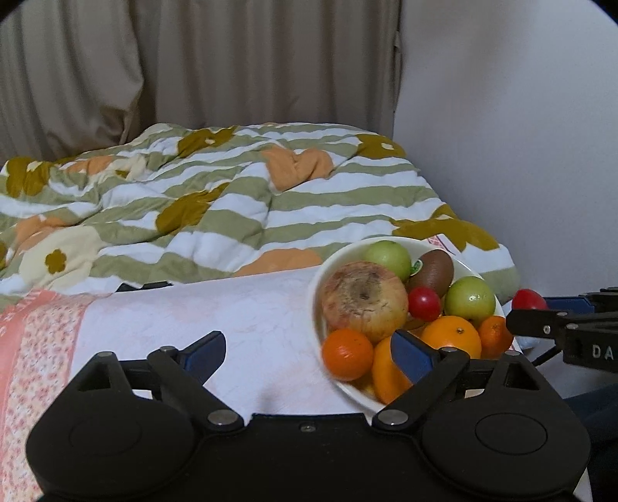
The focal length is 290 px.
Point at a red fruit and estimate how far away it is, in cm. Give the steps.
Pixel: (423, 304)
Opposite edges: (425, 286), (425, 321)
Apparent size = 321 - 286 = 35 px
True size ~ 3.0 cm
Distance = focal length * true size / apparent size = 290 * 3.0 / 35 = 24.9 cm
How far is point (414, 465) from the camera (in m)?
0.045
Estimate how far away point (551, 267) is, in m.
0.543
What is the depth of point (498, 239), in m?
0.732
